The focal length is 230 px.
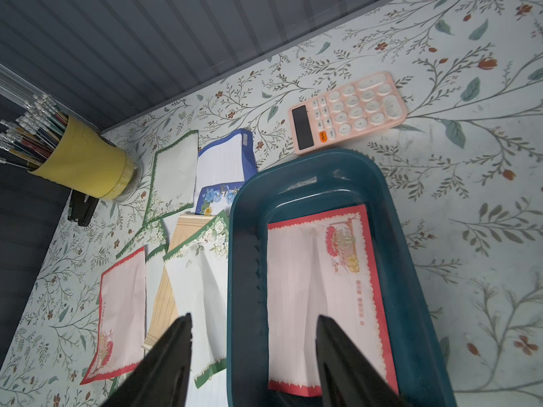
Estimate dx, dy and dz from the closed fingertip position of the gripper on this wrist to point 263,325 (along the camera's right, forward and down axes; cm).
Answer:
(-0.4, 16.2, 7.8)

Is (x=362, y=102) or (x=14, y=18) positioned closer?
(x=362, y=102)

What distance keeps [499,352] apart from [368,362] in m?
0.201

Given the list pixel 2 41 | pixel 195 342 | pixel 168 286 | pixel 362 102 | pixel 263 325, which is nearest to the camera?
pixel 263 325

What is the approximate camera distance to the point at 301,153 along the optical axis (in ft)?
1.050

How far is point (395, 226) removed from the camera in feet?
0.635

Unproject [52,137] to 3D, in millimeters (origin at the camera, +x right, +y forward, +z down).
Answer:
(-358, 344, -100)

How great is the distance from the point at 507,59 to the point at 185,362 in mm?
402

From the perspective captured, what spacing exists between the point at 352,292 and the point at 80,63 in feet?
2.331

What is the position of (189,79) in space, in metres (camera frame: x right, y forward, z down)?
(-0.205, 0.547, -0.286)

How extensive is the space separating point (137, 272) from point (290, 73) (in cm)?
42.1

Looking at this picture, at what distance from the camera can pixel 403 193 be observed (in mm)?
265

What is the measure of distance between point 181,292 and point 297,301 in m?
0.174

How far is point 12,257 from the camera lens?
496 millimetres

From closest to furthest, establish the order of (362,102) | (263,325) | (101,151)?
1. (263,325)
2. (362,102)
3. (101,151)

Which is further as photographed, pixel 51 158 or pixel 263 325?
pixel 51 158

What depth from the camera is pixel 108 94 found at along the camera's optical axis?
579mm

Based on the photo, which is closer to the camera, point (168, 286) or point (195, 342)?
point (195, 342)

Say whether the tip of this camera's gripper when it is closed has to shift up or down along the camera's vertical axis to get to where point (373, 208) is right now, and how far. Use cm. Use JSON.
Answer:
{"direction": "up", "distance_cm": 4.5}

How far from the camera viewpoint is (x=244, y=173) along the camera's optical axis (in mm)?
357

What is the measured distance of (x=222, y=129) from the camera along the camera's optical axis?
431 mm

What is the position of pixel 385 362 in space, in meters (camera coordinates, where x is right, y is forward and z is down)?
(0.101, 0.215, 0.133)

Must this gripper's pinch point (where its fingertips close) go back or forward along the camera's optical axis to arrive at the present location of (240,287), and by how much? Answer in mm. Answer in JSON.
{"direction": "forward", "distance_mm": 147}

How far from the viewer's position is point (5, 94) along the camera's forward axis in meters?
0.506

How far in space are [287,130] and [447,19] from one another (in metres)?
0.246

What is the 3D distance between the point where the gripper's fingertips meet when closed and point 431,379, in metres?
0.151

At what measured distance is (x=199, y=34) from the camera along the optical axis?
1.492 feet
